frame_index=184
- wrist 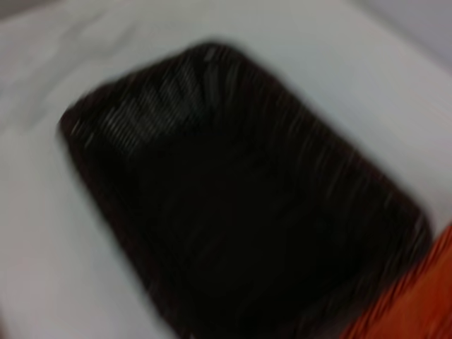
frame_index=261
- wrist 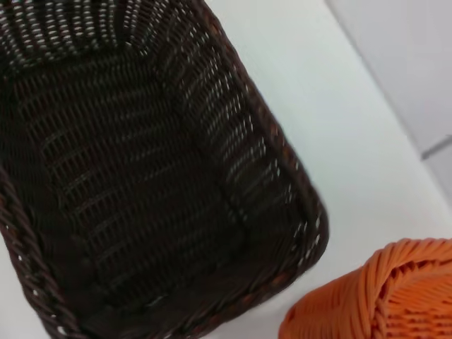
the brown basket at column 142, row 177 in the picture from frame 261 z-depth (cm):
38.4
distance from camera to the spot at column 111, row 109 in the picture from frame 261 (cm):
39.9
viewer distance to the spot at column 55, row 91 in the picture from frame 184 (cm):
54.7
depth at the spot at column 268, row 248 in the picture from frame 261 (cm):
36.4
